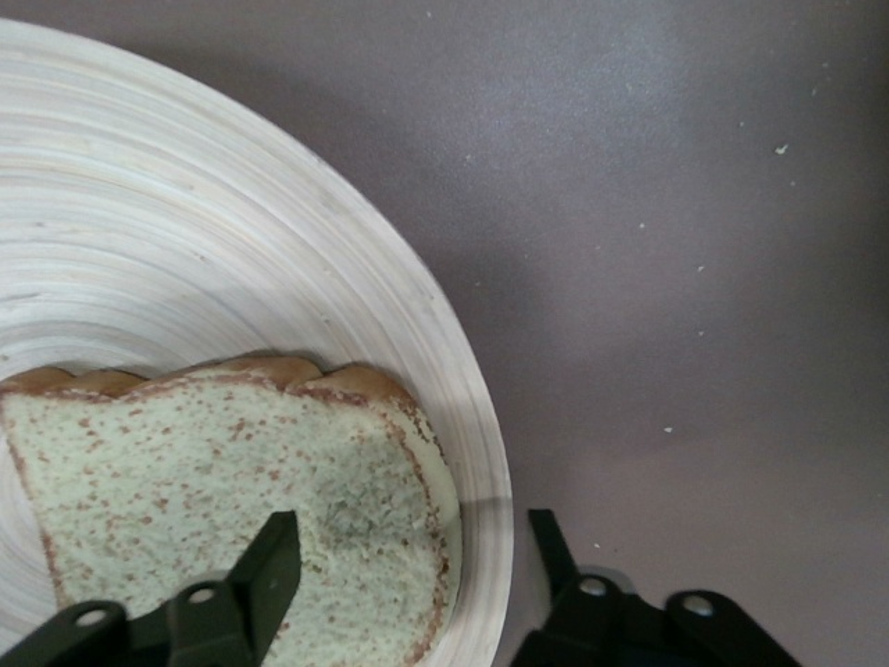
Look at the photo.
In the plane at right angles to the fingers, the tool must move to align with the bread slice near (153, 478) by 8.4 cm left and 1.2 cm up.
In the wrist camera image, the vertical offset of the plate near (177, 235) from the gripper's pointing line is 9.0 cm up.
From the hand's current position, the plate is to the left.
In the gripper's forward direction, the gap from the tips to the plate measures 0.7 cm.
